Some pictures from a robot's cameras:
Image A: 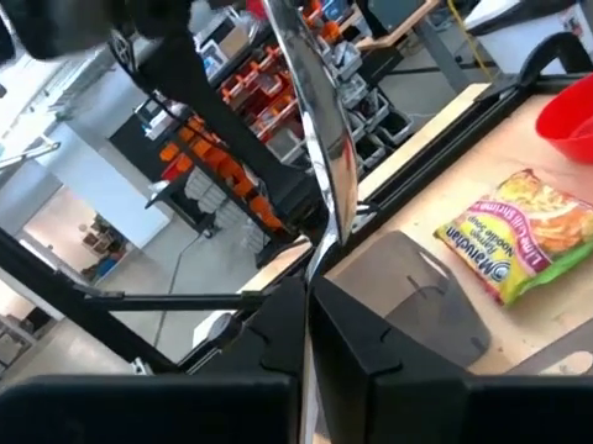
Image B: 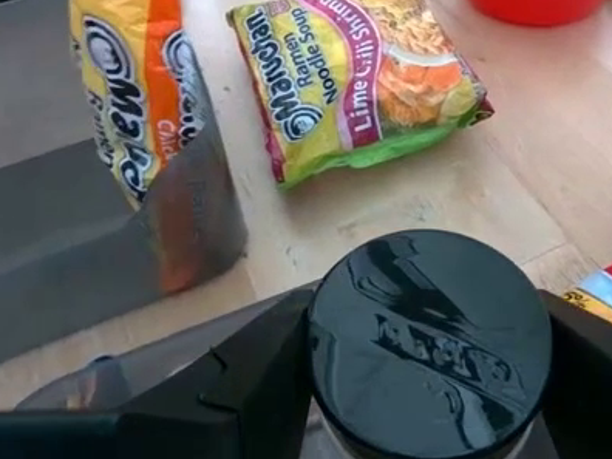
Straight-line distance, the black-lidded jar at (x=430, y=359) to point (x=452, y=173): 19cm.
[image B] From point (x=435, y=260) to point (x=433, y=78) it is 17cm.
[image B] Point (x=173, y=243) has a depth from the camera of 21cm.
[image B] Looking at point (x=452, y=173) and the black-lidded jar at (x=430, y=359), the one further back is point (x=452, y=173).
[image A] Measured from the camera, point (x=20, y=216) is 462cm away.
